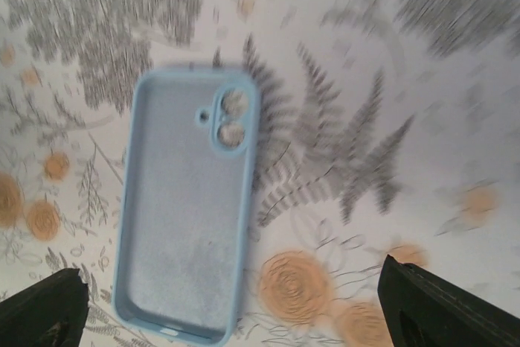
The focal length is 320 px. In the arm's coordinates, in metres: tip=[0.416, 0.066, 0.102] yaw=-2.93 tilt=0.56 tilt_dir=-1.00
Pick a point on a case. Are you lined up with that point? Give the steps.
Case: at (186, 199)
Where the gripper would land: (274, 243)
Gap right in the picture ≈ -0.052 m
Gap up in the picture ≈ 0.024 m
Picture right, in the arm's axes = (cos(yaw), sin(yaw)) = (cos(-2.93), sin(-2.93)) = (-0.978, -0.210)
Picture up, in the arm's axes = (-sin(yaw), cos(yaw)) = (0.210, -0.978)
Move = gap right * picture right + gap up * picture up = -0.052 * (-0.978, -0.210) + 0.024 * (0.210, -0.978) = (0.056, -0.013) m
Goal = tip + move = (0.416, 0.066) + (0.056, -0.013) = (0.472, 0.053) m
Distance to move = sqrt(0.056^2 + (-0.013)^2) = 0.057 m
Lined up (within 0.02 m)? 0.057 >= 0.02, so no
